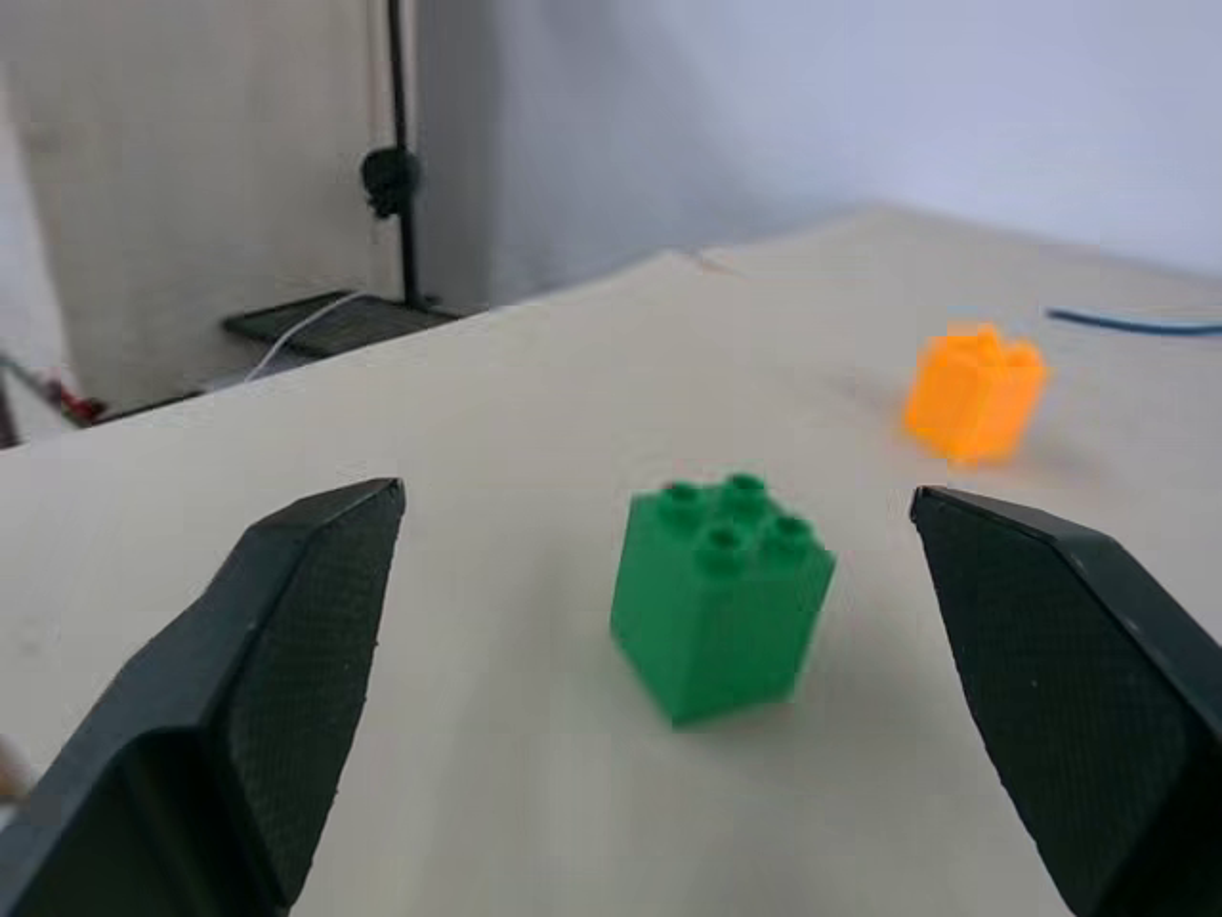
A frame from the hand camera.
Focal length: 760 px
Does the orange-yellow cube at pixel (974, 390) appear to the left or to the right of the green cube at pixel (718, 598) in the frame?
Right.
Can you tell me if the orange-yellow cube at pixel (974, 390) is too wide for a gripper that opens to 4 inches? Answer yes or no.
No.
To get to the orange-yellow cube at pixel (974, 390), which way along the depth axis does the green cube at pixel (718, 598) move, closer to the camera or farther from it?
Farther.
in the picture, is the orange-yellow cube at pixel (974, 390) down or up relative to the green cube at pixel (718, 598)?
Up.
